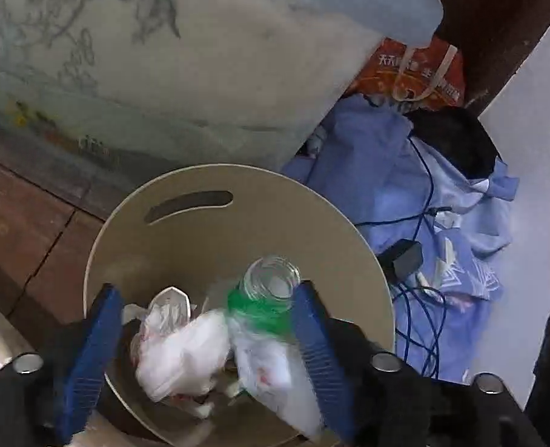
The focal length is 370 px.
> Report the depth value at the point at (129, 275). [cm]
~27.2 centimeters
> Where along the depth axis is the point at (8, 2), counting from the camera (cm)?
~19.1 centimeters
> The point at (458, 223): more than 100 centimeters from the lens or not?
No
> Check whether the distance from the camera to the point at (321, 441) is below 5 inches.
No
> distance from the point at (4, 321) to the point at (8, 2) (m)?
~0.236 meters
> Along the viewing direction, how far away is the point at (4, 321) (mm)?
~148 millimeters
